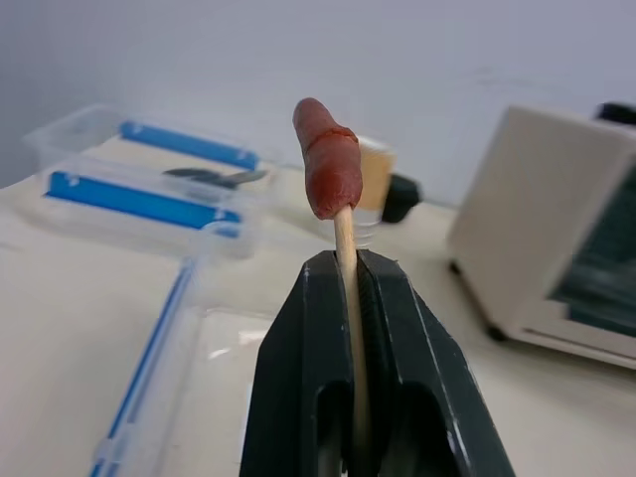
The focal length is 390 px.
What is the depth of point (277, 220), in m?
0.42
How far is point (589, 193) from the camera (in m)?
0.26
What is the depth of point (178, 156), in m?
0.48
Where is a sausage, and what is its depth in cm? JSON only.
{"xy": [330, 146], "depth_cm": 12.1}
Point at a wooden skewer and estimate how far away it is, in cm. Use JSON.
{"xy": [343, 221], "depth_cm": 10.1}
